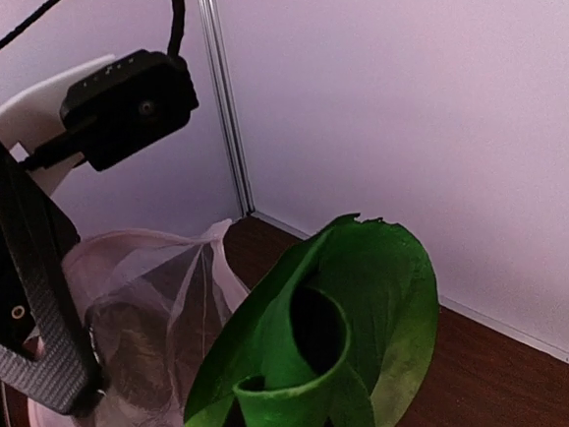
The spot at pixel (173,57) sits twelve centimetres from the camera.
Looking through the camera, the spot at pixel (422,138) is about forty-six centimetres away.
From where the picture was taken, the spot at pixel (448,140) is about forty-three centimetres away.
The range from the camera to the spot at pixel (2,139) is ten centimetres.
